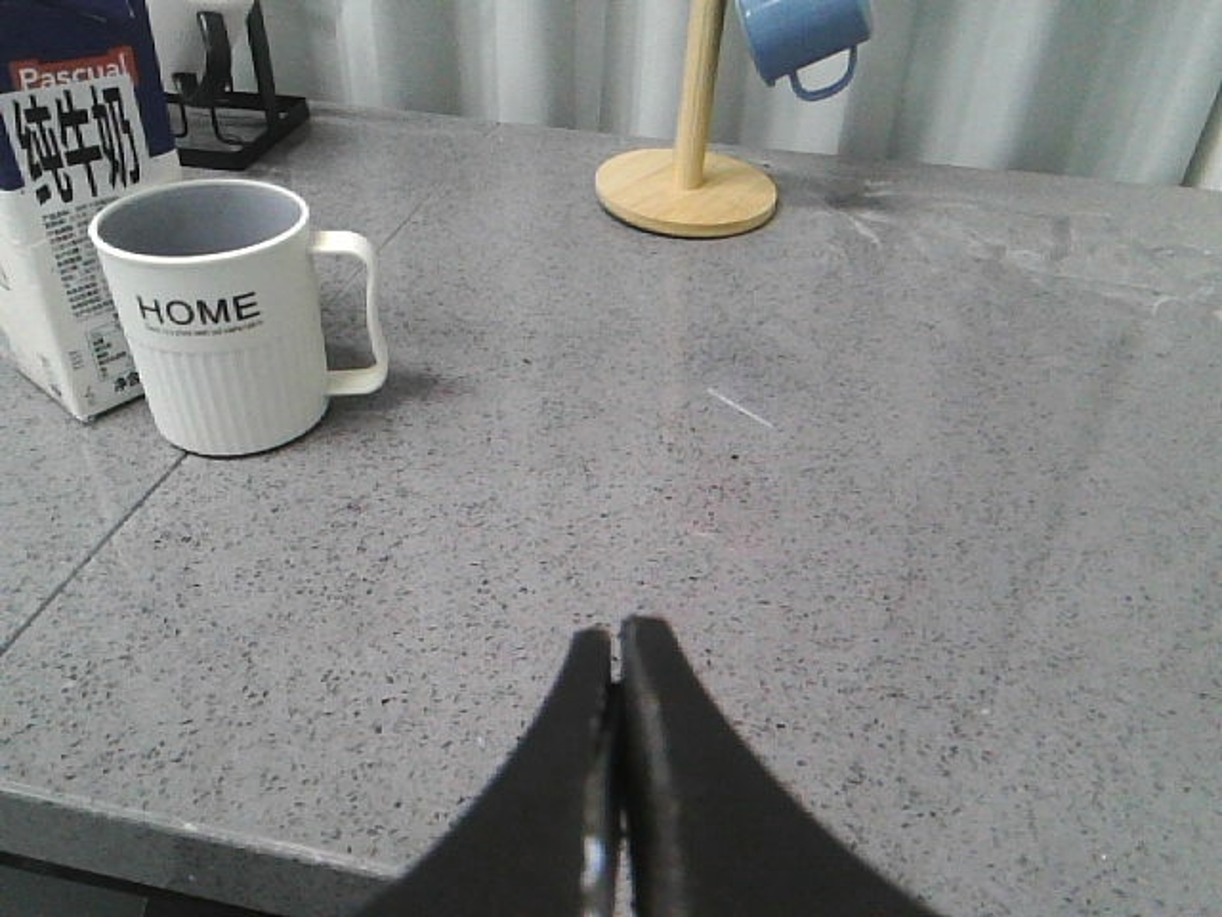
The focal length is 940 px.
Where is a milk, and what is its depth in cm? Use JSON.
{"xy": [75, 213], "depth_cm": 39.3}
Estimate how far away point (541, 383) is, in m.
0.471
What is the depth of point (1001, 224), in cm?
65.0
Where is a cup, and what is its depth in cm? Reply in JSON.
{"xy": [216, 316], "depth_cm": 37.1}
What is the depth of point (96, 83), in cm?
38.3
